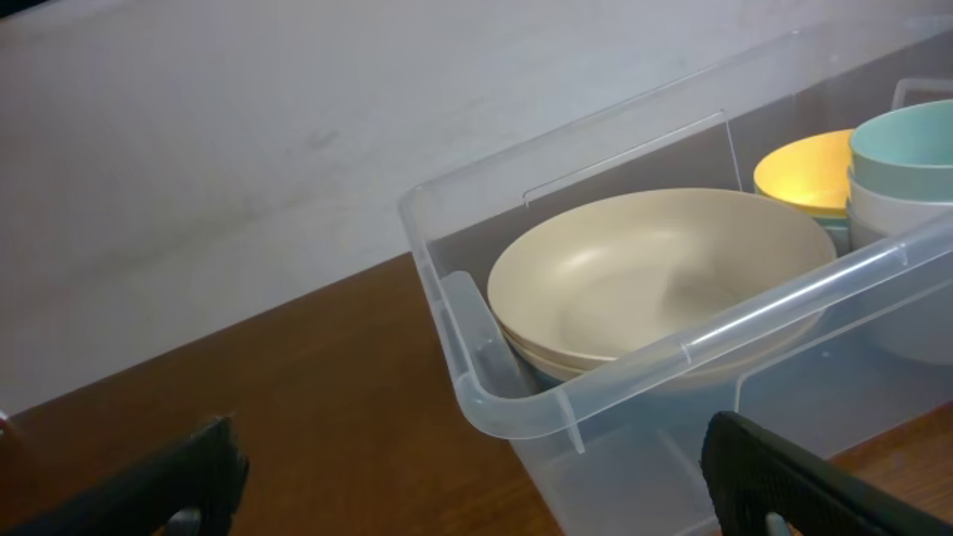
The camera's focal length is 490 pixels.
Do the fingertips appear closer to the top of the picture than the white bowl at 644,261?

no

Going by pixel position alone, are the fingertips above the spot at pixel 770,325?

no

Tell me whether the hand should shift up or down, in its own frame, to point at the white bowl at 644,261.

down

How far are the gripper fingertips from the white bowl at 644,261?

31.7 cm

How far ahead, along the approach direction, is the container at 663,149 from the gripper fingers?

34.7 cm

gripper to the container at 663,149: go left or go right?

right

